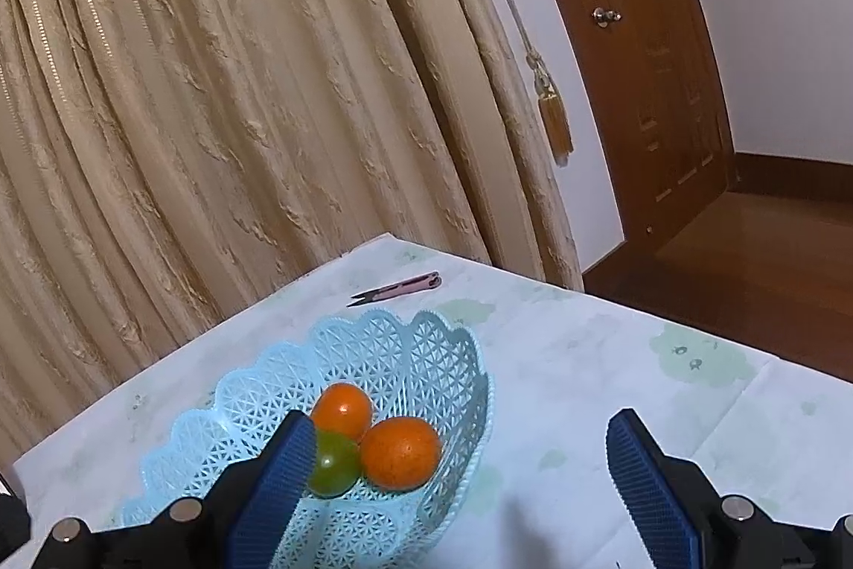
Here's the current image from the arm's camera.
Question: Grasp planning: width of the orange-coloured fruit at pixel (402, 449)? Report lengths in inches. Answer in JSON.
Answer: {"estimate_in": 1.5}

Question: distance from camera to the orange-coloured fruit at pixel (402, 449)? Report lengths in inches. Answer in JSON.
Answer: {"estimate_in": 7.8}

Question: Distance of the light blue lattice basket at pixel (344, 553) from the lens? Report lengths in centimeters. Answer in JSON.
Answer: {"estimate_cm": 18.9}

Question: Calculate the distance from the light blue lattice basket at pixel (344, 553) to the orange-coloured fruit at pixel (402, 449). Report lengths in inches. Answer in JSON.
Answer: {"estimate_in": 2.4}

